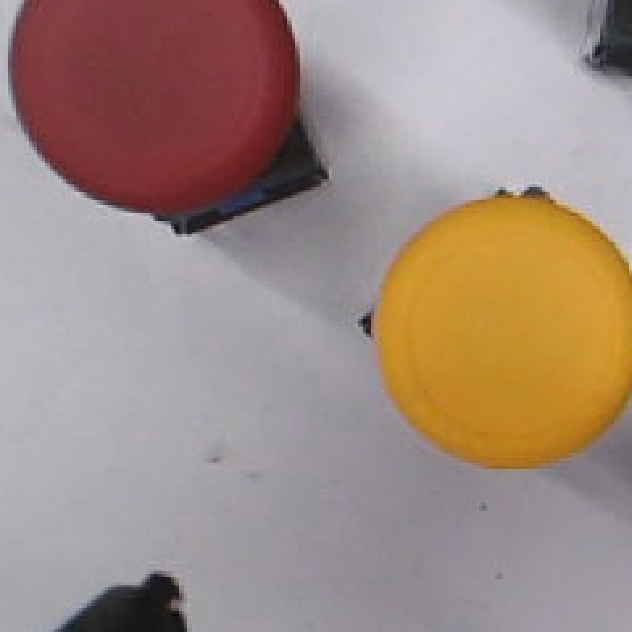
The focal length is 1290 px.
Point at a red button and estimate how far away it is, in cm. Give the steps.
Position in the image: (156, 61)
Opposite edges: (19, 114), (287, 25)
Size in the image = √((287 − 19)² + (114 − 25)²) = 282 px
Actual size ≈ 3.8 cm
Depth = focal length × actual size / size in the image = 1290 × 3.8 / 282 = 17.4 cm
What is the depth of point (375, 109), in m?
0.252
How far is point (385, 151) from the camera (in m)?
0.252
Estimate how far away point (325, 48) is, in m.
0.250
